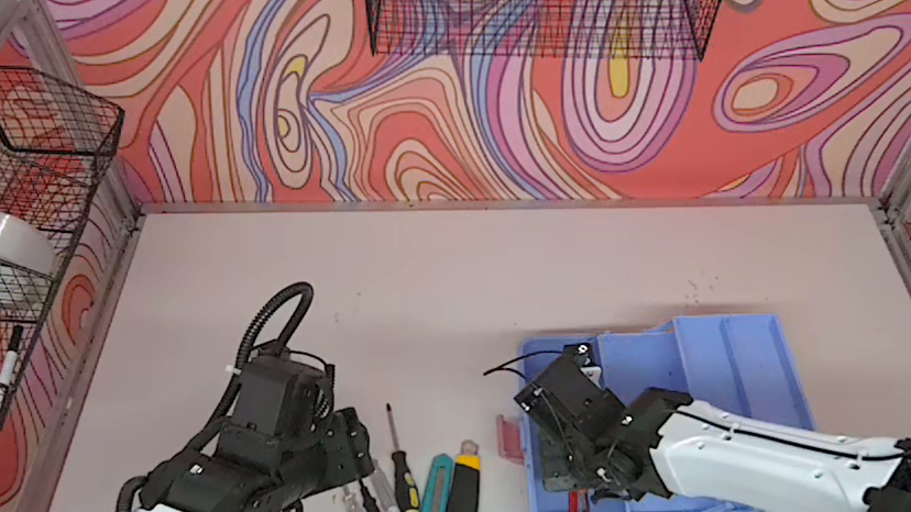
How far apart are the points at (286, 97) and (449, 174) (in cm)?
26.6
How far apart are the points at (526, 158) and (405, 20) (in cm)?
28.4
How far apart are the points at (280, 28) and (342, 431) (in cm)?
58.6
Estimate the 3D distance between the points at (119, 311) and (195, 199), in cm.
23.6
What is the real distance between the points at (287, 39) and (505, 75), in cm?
29.6
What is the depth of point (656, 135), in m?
1.204
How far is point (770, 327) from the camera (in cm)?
94.9
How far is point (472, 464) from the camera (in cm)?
95.0
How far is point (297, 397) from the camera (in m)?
0.639
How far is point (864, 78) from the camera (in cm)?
113.0
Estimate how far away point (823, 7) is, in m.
1.046
